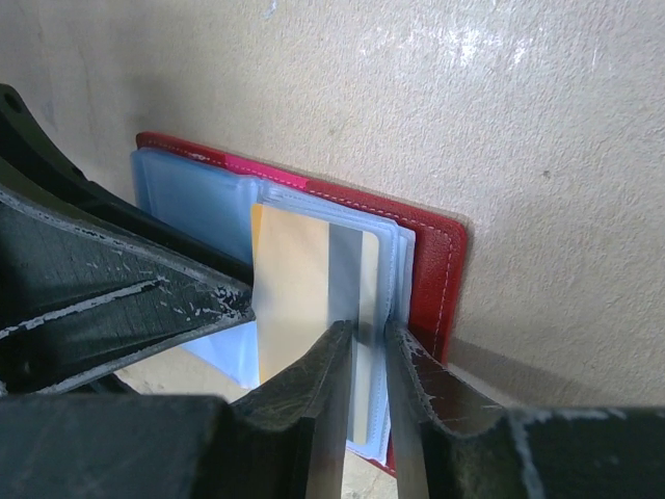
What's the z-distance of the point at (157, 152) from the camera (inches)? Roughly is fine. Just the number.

8

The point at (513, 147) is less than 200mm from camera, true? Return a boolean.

true

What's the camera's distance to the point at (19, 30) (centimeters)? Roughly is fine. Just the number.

26

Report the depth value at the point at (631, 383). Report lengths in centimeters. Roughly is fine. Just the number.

11

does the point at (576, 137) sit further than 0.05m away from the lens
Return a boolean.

true

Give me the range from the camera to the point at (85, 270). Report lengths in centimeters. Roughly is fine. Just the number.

16

